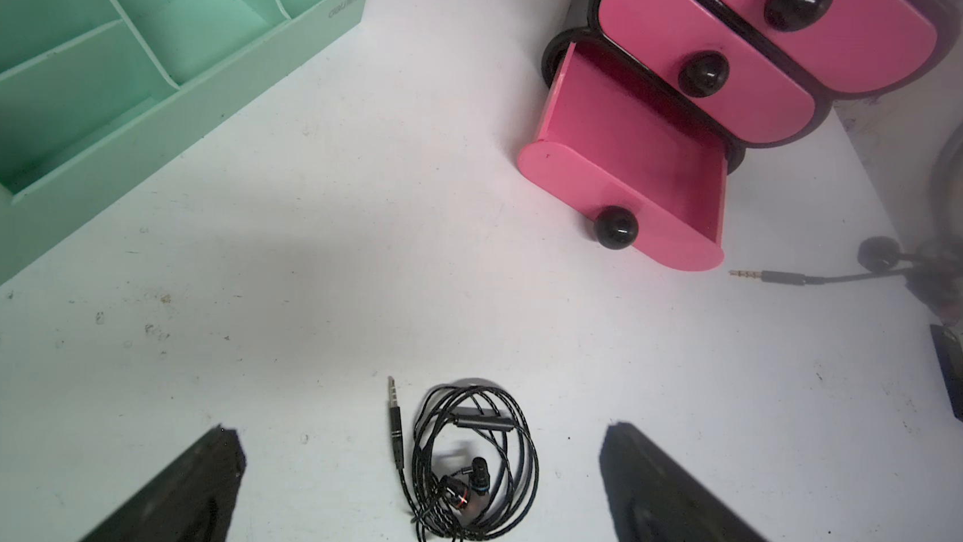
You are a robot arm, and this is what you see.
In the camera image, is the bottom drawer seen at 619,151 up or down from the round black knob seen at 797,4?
down
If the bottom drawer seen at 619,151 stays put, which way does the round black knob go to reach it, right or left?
left
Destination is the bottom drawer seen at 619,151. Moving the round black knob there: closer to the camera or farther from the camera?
farther
